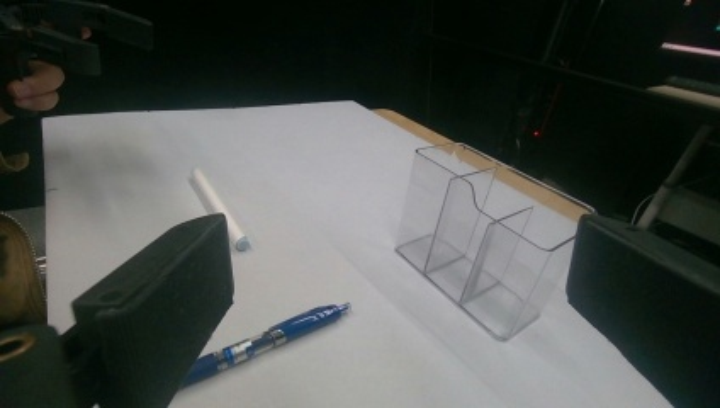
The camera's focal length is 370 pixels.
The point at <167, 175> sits 40.6 cm from the camera.
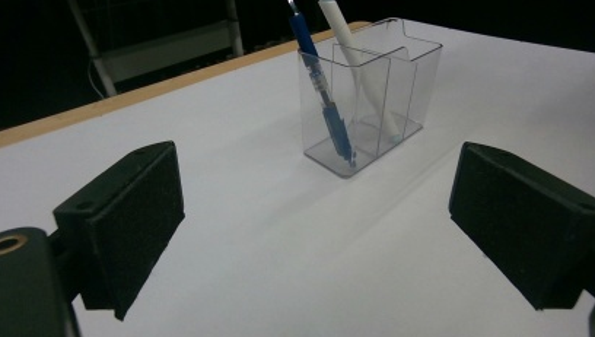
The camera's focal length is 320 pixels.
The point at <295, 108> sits 38.9 cm from the camera.
